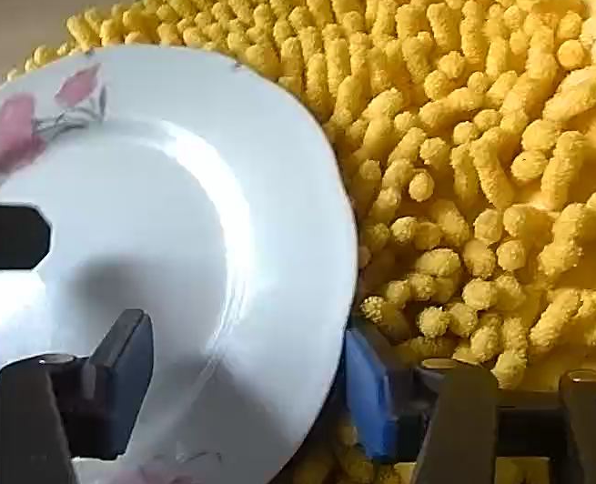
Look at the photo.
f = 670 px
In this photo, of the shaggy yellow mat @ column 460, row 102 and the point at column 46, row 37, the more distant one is the point at column 46, row 37.
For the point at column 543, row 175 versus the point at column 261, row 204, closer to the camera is the point at column 543, row 175.
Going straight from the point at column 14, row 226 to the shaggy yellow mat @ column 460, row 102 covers 124 mm.
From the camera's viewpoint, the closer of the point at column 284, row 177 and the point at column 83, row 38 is the point at column 284, row 177.
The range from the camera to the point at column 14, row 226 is 167 mm.
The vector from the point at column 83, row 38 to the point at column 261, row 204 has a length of 112 mm.
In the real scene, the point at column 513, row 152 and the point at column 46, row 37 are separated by 211 mm, point to point.
